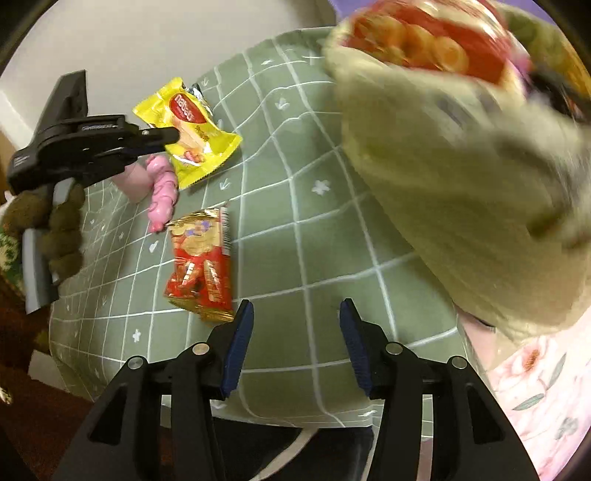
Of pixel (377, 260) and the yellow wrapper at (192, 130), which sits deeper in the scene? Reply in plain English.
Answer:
The yellow wrapper at (192, 130), I'd say.
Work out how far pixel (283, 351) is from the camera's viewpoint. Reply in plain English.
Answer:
Maybe 13.9 centimeters.
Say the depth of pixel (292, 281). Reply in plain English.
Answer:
The depth is 16.1 centimeters.
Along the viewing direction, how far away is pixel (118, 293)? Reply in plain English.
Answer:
23.2 centimeters from the camera.
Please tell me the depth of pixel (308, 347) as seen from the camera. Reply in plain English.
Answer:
I'd estimate 13.5 centimeters.
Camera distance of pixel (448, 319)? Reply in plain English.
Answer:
Its depth is about 11.2 centimeters.
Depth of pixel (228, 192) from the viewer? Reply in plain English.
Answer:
Its depth is about 23.0 centimeters.
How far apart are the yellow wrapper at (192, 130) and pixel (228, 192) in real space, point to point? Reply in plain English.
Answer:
roughly 7.9 centimeters
